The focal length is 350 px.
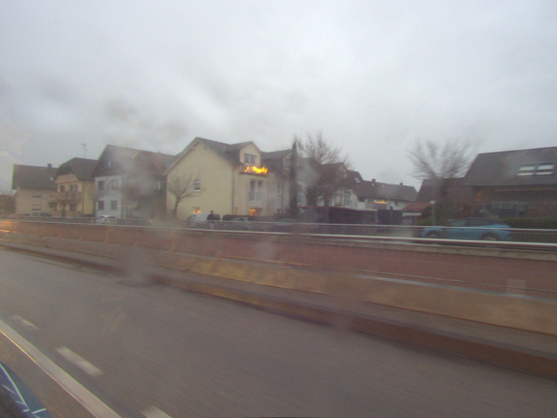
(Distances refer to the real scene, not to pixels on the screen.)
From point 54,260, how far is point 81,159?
169 feet

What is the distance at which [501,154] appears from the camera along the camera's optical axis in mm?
33495

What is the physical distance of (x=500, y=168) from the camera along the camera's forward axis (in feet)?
102

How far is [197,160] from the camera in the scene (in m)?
37.1

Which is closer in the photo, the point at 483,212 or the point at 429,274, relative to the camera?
the point at 429,274

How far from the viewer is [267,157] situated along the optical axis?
40679 mm

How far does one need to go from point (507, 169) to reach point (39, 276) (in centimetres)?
3465

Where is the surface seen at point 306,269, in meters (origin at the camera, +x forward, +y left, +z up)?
(16.62, -1.33, -2.82)

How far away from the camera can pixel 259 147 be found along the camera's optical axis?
3675 centimetres

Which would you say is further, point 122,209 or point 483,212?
point 122,209

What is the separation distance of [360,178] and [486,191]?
20.1 metres

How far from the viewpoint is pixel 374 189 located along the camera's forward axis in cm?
6633

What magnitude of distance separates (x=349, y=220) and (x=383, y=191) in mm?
41110

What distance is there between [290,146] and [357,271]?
64.8ft

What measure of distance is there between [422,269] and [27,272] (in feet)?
42.1

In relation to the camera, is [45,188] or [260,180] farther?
[45,188]

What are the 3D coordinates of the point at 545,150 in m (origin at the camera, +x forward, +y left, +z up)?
(31.23, -24.47, 5.17)

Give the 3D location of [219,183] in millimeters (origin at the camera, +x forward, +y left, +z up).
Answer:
(35174, 5944, 2534)

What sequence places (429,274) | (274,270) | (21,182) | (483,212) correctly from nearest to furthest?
(429,274)
(274,270)
(483,212)
(21,182)

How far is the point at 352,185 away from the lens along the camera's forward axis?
58.5 feet

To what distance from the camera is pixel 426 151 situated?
46.7ft

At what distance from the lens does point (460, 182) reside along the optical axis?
1474 cm

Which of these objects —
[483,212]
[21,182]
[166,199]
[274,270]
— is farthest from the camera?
[21,182]
